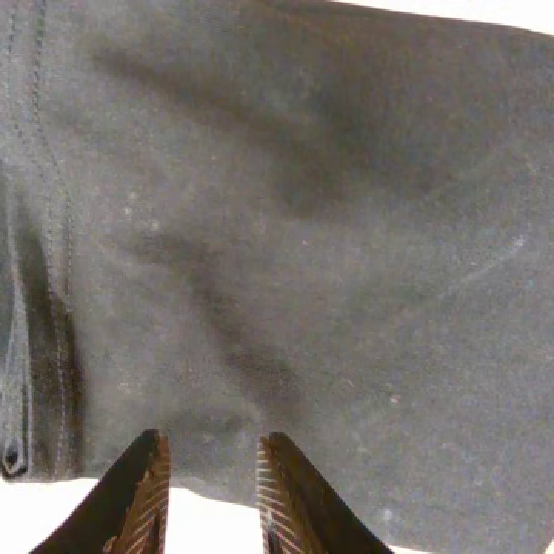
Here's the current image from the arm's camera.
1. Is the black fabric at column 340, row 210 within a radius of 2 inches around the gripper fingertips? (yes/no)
No.
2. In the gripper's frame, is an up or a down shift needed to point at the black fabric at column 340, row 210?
Up.
